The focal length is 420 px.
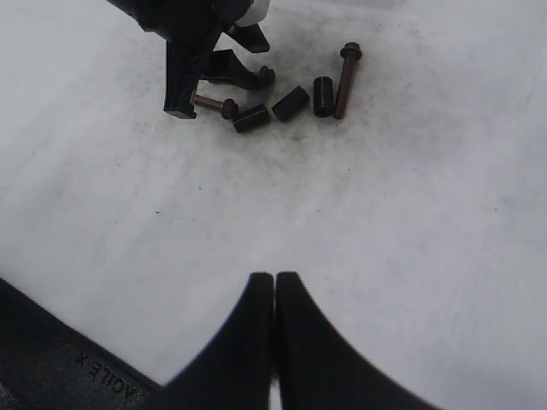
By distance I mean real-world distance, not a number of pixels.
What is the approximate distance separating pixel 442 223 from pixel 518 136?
0.093m

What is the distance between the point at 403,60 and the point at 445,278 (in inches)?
7.88

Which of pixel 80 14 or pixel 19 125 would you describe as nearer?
pixel 19 125

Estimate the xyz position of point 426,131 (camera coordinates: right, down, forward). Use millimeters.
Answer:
(128, -46, 355)

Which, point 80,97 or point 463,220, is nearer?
point 463,220

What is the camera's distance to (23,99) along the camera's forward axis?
0.518m

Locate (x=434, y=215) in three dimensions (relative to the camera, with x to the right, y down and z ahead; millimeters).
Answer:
(125, 23, 328)

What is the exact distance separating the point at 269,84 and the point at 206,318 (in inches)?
9.05

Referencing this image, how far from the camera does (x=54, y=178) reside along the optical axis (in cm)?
45.6

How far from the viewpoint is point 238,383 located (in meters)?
0.066

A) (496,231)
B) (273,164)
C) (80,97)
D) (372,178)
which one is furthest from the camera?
(80,97)

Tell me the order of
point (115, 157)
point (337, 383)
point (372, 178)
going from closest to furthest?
point (337, 383) → point (372, 178) → point (115, 157)

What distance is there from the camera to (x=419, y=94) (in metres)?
0.370

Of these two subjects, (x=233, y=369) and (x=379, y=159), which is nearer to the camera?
(x=233, y=369)

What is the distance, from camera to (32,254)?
0.426 metres

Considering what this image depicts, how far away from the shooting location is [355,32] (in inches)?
16.30

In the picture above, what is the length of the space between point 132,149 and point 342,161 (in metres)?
0.222

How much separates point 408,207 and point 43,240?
356mm

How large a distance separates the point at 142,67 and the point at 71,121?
0.333 feet

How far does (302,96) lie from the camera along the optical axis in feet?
1.276

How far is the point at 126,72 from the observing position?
48.4cm

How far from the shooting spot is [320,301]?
328 mm

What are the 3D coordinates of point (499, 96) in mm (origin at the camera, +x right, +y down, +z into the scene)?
(186, -73, 348)
